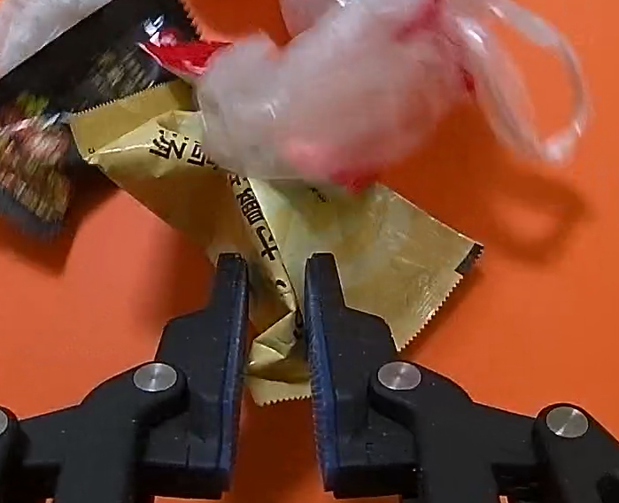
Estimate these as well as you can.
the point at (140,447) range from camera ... 6.8cm
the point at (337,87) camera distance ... 9.8cm
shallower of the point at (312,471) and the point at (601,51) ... the point at (312,471)
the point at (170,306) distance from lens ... 12.5cm
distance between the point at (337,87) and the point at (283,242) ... 3.3cm
